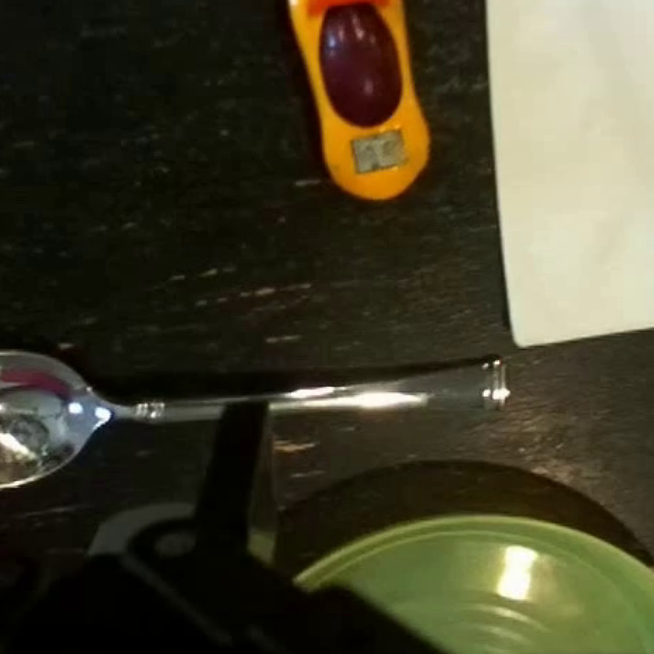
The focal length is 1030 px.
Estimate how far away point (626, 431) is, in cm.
34.1
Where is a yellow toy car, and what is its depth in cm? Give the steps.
Position in the image: (360, 69)
Opposite edges: (310, 77), (409, 54)
Apparent span = √((409 - 310)² + (77 - 54)²) = 102 px
Physical span ≈ 2.8 cm
Distance from the camera = focal length × physical span / apparent span = 1030 × 2.8 / 102 = 28.3 cm
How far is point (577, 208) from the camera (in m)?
0.32
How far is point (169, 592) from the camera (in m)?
0.11
